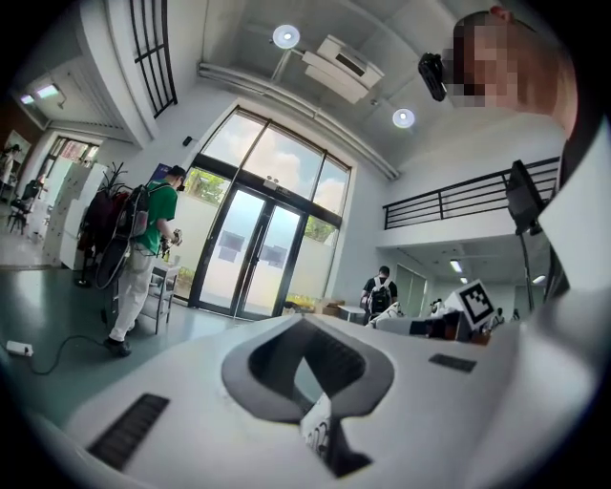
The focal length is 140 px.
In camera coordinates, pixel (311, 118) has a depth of 284 cm.
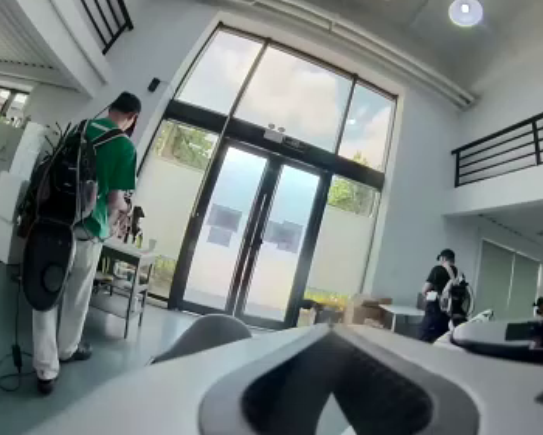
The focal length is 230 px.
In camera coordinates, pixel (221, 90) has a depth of 338 cm.
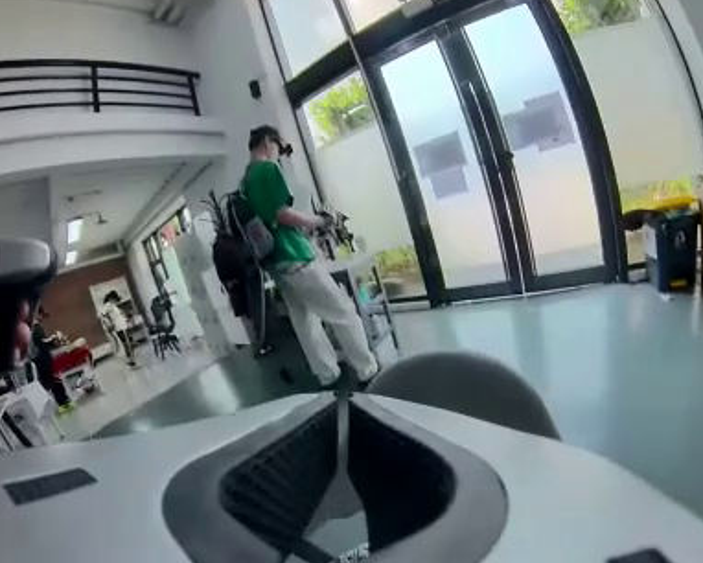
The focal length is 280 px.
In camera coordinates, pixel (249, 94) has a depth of 255 cm.
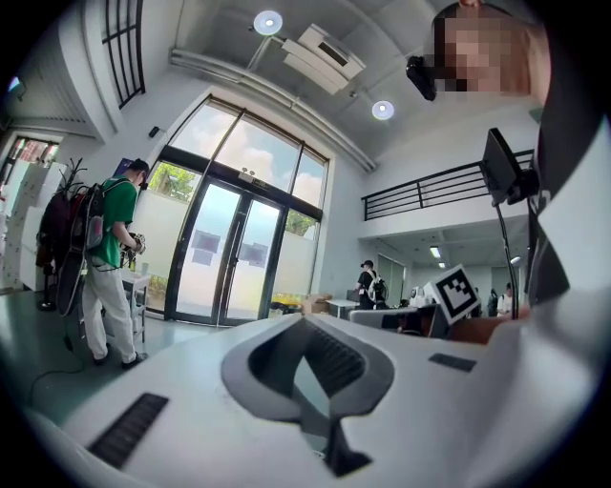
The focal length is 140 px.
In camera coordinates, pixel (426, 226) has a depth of 240 cm.
